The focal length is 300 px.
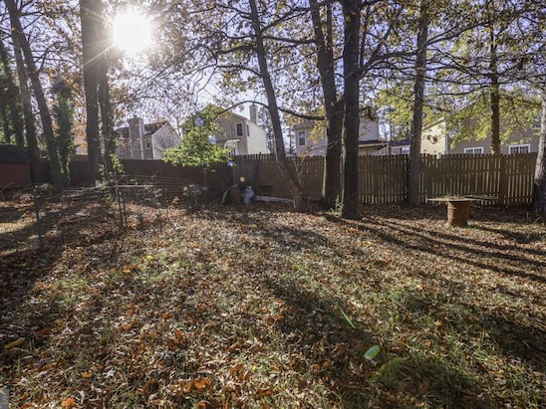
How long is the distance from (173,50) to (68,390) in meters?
7.96

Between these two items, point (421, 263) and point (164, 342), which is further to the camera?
point (421, 263)

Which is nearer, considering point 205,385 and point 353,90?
point 205,385

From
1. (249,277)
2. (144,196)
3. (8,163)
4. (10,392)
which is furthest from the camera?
(8,163)

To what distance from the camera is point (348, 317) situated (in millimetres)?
3078

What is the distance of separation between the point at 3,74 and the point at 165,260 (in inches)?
837

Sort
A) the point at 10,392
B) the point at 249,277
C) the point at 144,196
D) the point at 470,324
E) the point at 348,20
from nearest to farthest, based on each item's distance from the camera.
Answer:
the point at 10,392
the point at 470,324
the point at 249,277
the point at 348,20
the point at 144,196

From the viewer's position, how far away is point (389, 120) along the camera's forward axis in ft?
46.9

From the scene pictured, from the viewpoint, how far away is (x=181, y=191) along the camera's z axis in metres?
12.6

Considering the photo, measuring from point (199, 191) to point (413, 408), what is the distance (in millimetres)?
10199

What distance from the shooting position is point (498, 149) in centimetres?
1188

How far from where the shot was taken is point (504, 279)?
4.14 metres

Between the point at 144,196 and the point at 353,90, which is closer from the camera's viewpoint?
the point at 353,90

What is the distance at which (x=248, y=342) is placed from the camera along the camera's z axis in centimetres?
269

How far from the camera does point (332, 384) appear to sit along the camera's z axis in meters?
2.21

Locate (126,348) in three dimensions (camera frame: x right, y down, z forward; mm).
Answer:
(-1284, 1261, 2603)

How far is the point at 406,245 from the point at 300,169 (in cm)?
653

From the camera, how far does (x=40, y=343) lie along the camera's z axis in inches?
106

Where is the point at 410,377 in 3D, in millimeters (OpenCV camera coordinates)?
(1039, 1307, 2286)

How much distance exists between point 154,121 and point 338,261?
907 cm

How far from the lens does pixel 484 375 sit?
7.62 ft

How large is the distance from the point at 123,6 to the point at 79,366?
7.99 meters

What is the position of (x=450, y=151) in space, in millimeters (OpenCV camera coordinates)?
(14128, -4202, 24169)
